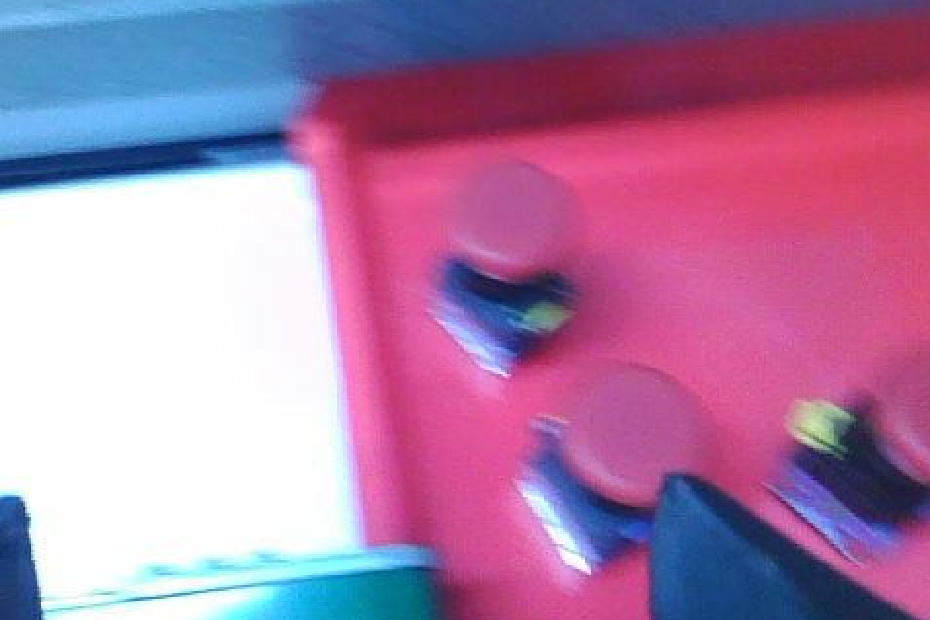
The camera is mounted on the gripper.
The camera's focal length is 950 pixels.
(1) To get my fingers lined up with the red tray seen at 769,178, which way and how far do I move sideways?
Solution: Right: 0.165m
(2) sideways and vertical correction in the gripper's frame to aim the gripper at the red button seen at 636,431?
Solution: Right: 0.076m, then down: 0.050m
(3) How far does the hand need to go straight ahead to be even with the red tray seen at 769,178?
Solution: 0.262m
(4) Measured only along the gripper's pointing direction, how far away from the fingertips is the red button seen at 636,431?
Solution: 0.124m
